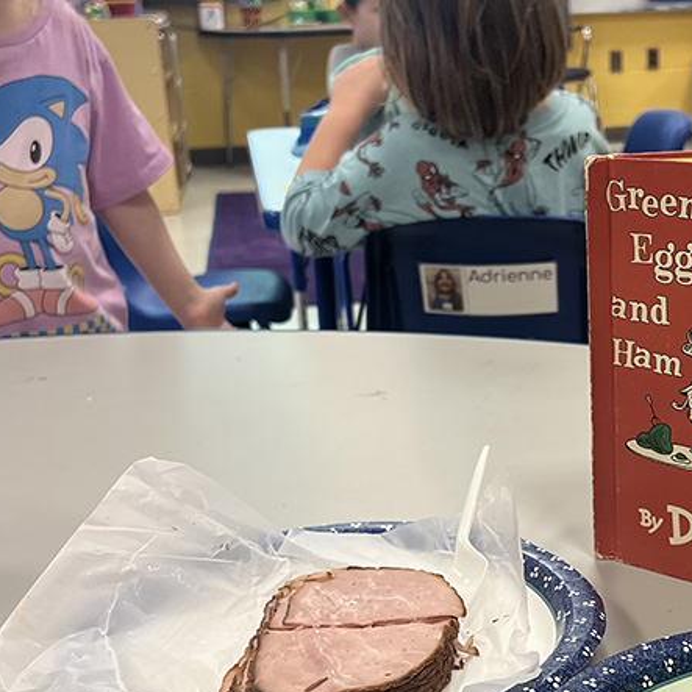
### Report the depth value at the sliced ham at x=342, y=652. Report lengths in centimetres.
90.0 cm

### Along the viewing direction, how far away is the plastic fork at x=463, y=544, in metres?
1.006 m

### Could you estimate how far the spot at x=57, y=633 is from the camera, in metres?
0.937 m

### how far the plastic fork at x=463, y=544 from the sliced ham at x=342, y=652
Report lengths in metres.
0.128 m

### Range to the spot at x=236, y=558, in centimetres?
101.7 cm

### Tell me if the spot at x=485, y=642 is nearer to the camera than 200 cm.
yes

